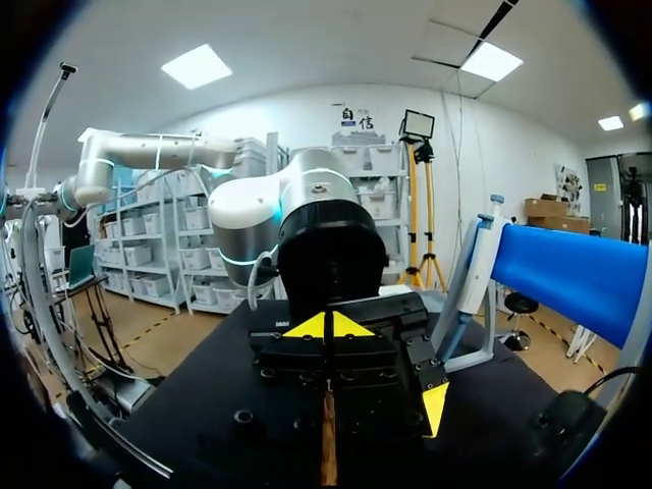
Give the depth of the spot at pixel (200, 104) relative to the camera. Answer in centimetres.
207.1 cm, roughly.
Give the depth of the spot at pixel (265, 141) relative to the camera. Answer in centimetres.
225.5 cm, roughly.
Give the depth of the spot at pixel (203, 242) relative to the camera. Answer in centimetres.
237.6 cm, roughly.
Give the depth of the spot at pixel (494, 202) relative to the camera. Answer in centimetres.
19.7 cm, roughly.
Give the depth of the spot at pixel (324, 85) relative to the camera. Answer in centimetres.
214.5 cm, roughly.
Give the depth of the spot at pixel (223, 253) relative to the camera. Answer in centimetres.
28.9 cm, roughly.
